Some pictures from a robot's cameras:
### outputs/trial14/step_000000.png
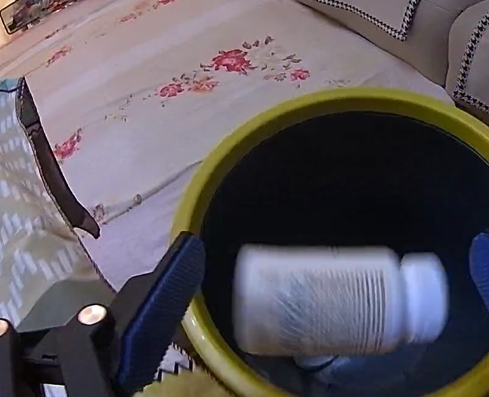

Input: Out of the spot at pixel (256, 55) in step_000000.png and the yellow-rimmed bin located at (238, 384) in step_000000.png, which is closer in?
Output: the yellow-rimmed bin located at (238, 384) in step_000000.png
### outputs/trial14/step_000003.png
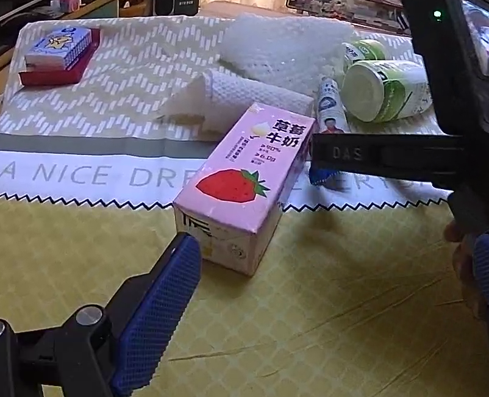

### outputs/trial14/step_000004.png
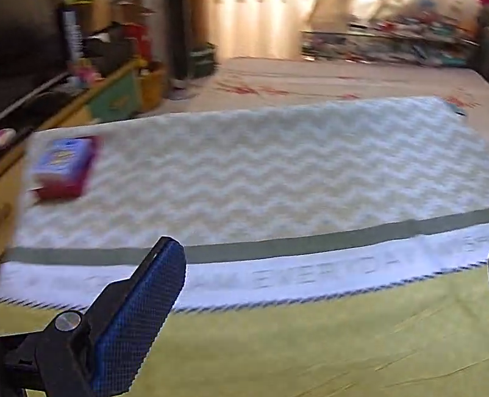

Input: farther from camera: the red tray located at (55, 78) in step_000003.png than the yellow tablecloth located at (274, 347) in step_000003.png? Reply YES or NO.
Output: YES
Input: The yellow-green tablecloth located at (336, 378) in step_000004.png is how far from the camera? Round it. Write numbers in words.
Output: nine inches
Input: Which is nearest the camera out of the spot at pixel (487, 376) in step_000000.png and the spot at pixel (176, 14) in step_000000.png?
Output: the spot at pixel (487, 376) in step_000000.png
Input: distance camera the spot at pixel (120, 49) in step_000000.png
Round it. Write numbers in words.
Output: fifty-three inches
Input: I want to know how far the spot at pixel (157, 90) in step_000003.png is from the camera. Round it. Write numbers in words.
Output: fourteen inches
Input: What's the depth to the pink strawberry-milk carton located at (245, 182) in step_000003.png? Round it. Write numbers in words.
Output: eight inches
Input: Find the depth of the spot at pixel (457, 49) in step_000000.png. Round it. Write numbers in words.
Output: twenty-eight inches
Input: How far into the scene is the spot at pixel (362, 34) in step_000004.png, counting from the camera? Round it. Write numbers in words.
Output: ninety-five inches
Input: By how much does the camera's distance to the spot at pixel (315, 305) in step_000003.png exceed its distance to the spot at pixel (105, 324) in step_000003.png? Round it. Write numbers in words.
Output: five inches
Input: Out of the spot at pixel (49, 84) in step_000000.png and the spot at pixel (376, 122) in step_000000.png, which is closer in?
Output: the spot at pixel (376, 122) in step_000000.png
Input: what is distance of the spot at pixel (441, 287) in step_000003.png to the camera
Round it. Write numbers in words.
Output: eight inches
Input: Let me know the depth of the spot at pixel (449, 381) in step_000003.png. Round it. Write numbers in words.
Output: six inches
